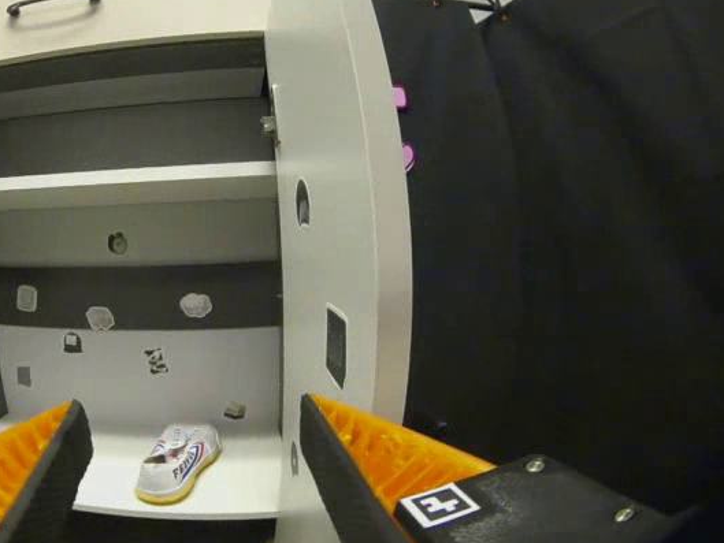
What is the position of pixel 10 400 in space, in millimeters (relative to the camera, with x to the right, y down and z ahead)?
(-641, 333, 623)

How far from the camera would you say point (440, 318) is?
96.9 cm

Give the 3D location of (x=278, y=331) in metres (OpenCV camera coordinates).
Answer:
(-0.141, 0.121, 0.756)

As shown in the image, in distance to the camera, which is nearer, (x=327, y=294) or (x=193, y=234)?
(x=327, y=294)

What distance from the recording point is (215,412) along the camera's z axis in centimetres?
74.5

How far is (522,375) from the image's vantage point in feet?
3.345

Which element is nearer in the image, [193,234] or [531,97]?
[193,234]

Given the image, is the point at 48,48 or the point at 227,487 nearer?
the point at 48,48

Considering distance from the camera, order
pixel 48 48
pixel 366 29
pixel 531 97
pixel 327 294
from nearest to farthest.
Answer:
pixel 366 29, pixel 327 294, pixel 48 48, pixel 531 97

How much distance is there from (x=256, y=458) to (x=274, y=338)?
0.244 meters

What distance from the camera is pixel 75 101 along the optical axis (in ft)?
1.716

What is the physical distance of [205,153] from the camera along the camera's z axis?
2.206ft

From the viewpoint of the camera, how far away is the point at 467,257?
977 mm

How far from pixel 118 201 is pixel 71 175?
219 mm

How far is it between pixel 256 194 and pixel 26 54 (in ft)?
1.337

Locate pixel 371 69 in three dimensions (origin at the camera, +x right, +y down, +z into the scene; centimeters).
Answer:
(1.0, -9.2, 16.5)

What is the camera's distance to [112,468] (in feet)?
1.721

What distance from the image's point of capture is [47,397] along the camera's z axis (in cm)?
64.7

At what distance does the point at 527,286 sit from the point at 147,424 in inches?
34.89

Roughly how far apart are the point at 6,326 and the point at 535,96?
1282 millimetres

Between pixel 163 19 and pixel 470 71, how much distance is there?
32.17 inches

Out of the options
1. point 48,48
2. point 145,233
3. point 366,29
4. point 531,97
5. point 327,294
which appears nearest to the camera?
point 366,29

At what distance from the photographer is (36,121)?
1.833 ft
